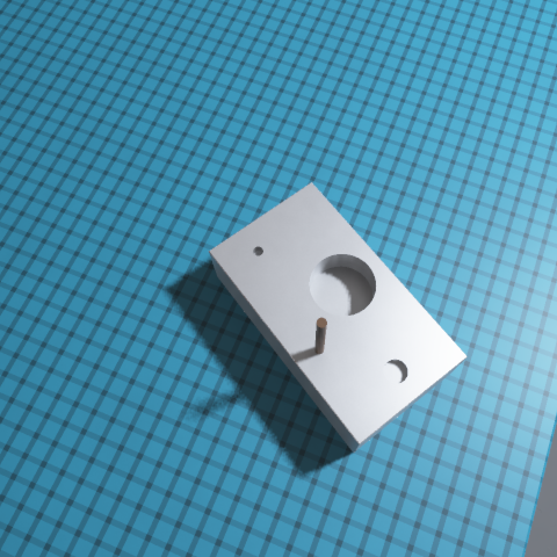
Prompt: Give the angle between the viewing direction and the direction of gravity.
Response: 22 degrees

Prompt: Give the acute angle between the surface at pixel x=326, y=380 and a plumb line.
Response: 90 degrees

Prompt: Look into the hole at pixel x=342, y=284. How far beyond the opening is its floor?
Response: 2 centimeters

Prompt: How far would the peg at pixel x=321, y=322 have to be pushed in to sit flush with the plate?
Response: 5 centimeters

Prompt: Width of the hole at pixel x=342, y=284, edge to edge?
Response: 4 centimeters

